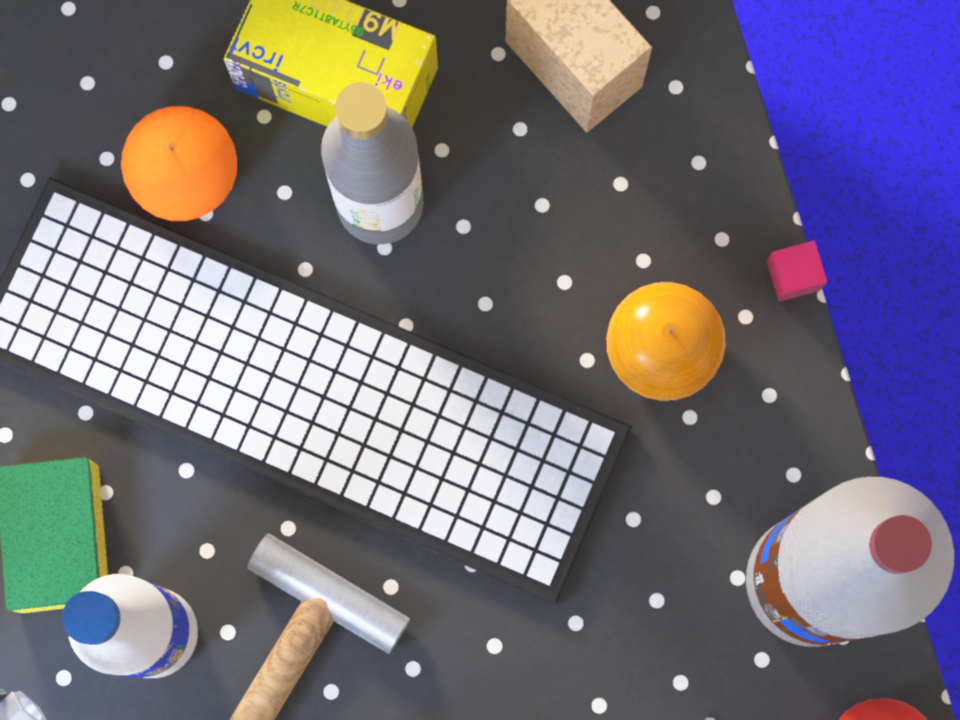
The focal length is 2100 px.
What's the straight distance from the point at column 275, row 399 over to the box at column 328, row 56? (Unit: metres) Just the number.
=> 0.23
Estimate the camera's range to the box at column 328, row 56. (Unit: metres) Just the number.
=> 1.39
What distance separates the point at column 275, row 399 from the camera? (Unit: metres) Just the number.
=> 1.41
